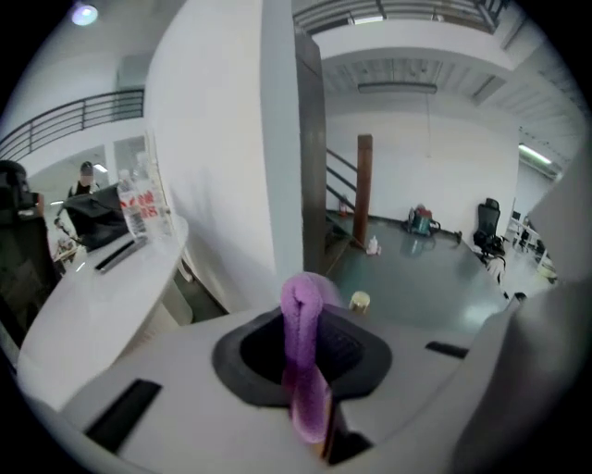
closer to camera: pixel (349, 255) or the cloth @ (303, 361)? Depth-wise, of pixel (349, 255) and the cloth @ (303, 361), the nearer is the cloth @ (303, 361).
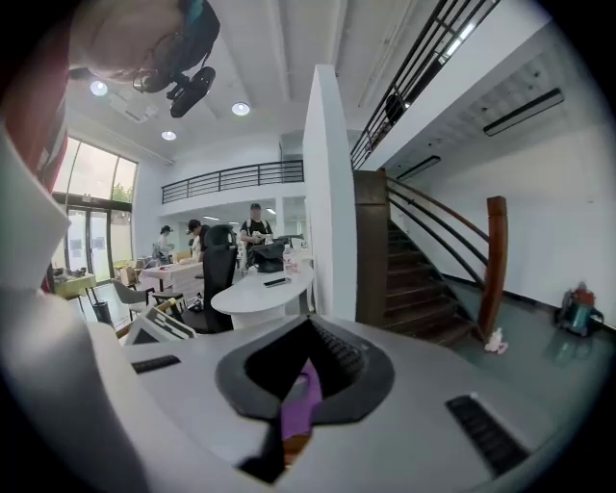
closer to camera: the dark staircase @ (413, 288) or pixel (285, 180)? Depth-wise, of the dark staircase @ (413, 288) and pixel (285, 180), the nearer is the dark staircase @ (413, 288).
